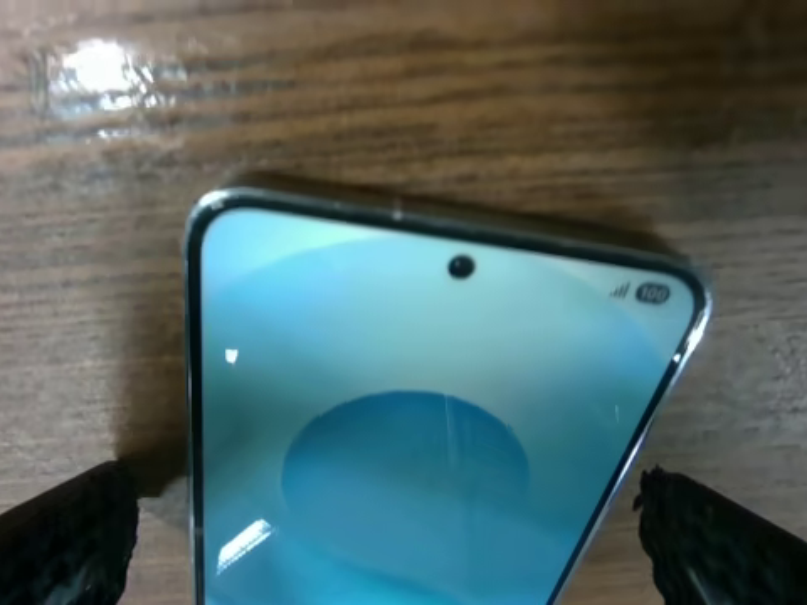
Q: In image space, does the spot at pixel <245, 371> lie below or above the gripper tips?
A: Above
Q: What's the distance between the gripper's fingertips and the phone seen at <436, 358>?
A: About 3.1 centimeters
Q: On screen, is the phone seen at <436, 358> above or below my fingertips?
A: Above
